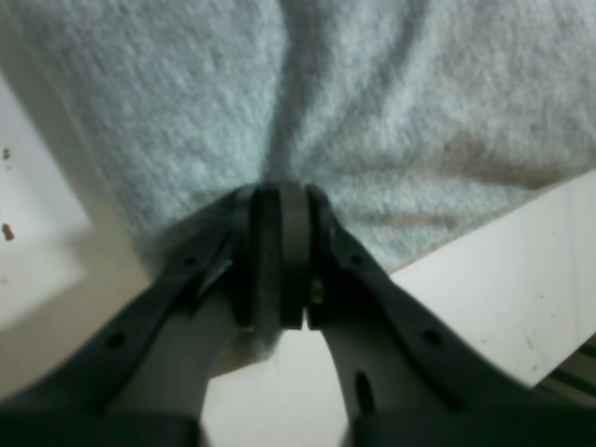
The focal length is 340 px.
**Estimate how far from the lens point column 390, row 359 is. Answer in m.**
The camera is 0.065m from point column 390, row 359.

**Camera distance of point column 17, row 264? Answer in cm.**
About 10.3cm.

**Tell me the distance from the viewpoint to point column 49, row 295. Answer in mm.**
Roughly 106mm from the viewpoint.

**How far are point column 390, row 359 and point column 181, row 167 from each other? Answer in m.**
Straight line: 0.082m.

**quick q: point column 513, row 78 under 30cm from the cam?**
yes

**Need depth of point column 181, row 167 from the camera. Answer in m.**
Roughly 0.107m.

